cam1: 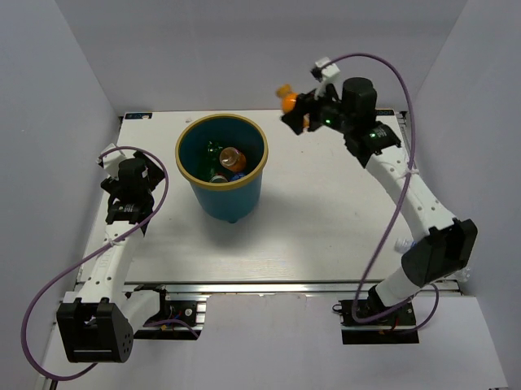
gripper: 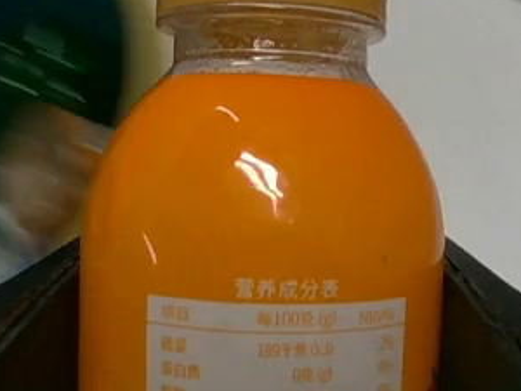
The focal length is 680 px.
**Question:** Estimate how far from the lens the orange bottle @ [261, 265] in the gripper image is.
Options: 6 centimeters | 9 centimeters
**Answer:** 9 centimeters

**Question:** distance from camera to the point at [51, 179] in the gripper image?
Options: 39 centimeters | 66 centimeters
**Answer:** 39 centimeters

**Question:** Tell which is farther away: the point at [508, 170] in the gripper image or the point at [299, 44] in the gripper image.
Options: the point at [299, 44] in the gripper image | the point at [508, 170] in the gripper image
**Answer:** the point at [508, 170] in the gripper image

